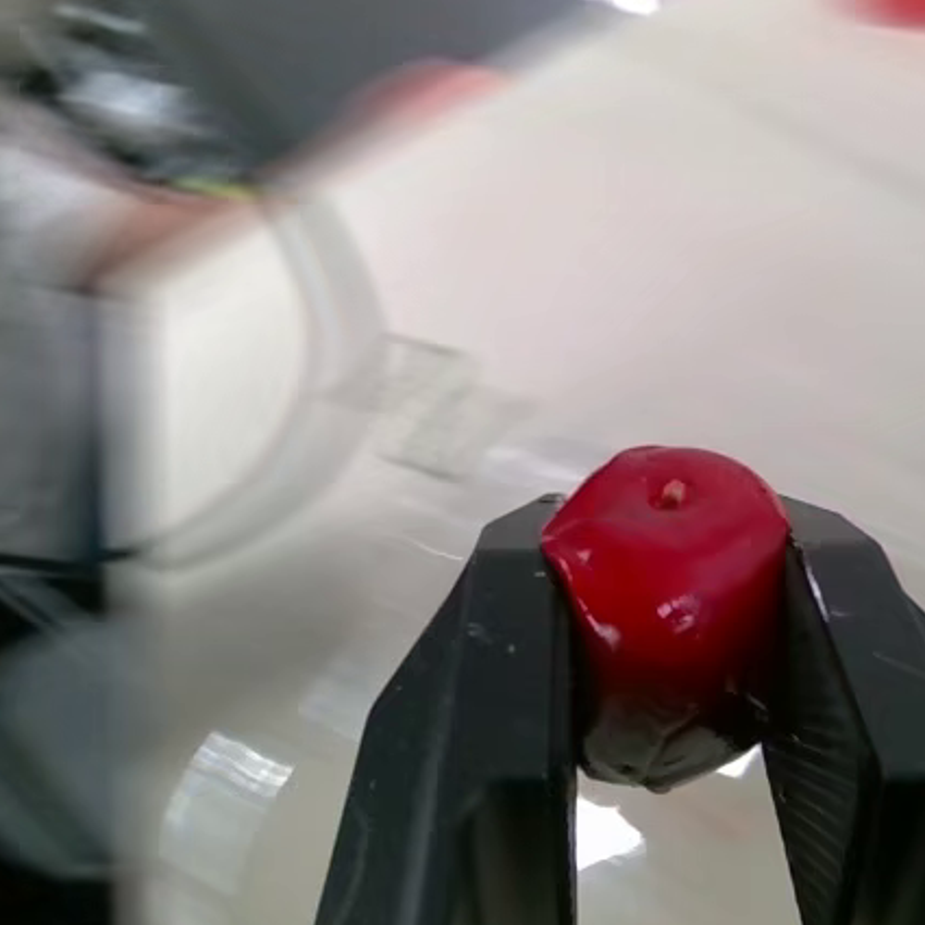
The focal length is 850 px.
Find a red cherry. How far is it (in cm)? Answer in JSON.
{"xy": [664, 599], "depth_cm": 7.0}
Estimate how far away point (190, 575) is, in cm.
39.6
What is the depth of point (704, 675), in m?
0.07
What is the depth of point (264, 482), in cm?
41.3
